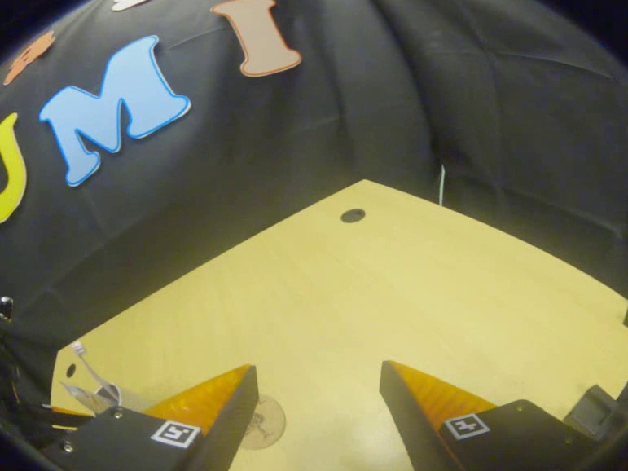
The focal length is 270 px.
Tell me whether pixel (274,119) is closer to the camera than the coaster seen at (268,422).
no
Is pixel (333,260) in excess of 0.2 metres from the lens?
yes
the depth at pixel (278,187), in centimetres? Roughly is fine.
Roughly 67 centimetres.
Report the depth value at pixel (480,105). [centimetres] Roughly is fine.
It's 47 centimetres away.
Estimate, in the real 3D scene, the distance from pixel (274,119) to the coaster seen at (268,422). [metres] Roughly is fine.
Around 0.68 metres.
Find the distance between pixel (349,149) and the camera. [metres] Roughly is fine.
It's 0.71 metres away.
